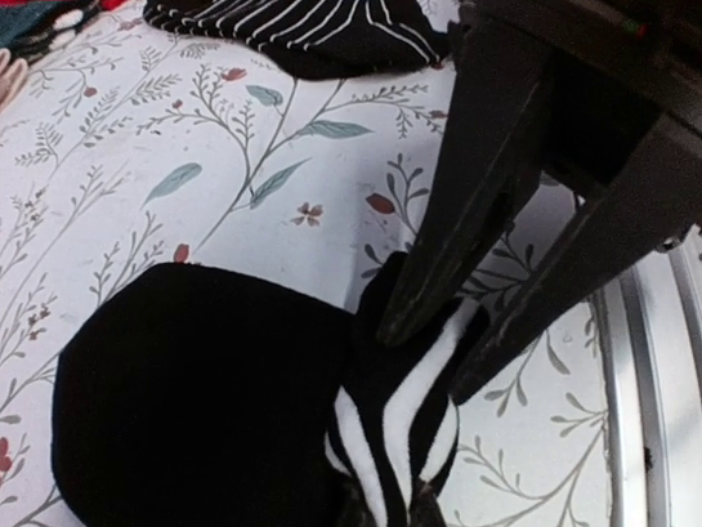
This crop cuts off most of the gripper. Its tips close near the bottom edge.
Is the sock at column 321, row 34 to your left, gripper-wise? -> Yes
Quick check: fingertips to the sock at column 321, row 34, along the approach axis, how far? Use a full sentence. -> The approach-axis offset between the TCP and the sock at column 321, row 34 is 0.176 m.
